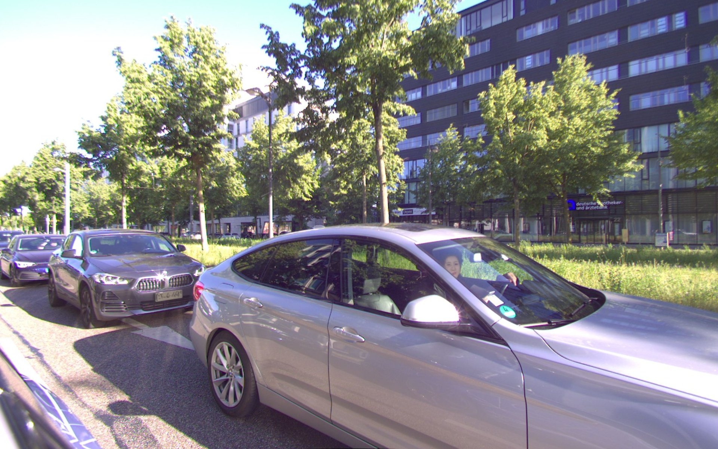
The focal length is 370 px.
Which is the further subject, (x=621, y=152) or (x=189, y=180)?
(x=189, y=180)

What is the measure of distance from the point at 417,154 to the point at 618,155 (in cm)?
2628

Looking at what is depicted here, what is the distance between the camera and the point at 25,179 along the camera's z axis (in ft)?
135

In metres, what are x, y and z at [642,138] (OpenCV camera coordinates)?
(27.39, -7.81, 35.38)

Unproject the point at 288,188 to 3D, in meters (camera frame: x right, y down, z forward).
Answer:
(-5.35, -2.85, 31.03)

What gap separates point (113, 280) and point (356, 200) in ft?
107

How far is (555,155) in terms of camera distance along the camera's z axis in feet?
57.1

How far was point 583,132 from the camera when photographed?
2740 centimetres

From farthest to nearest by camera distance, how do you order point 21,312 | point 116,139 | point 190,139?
point 116,139
point 190,139
point 21,312

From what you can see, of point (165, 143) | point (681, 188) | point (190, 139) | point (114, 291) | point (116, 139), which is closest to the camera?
point (114, 291)

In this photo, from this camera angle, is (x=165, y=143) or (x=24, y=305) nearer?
(x=24, y=305)

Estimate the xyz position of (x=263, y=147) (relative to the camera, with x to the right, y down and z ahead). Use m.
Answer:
(-8.04, -6.55, 33.22)

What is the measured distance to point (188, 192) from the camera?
1539 inches

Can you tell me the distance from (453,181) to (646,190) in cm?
1905

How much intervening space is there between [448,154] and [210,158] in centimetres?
2215

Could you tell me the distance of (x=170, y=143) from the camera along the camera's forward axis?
630 inches

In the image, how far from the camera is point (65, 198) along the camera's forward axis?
109 feet

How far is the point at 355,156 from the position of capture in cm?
2545

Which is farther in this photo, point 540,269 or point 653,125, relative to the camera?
point 653,125

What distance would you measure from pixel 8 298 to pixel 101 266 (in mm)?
5309

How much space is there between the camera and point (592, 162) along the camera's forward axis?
2963 cm

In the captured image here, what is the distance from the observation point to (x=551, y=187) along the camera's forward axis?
27840 millimetres

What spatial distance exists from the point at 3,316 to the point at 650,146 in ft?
148
